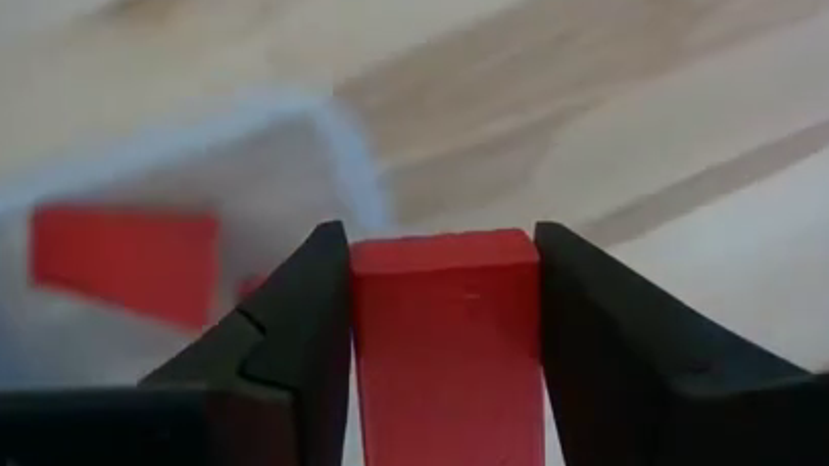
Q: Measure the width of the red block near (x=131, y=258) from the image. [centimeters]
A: About 3.3 cm, judging by the image.
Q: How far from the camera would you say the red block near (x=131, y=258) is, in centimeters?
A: The red block near (x=131, y=258) sits about 22.3 cm away.
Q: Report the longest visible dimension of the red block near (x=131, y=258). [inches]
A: 2.4 in.
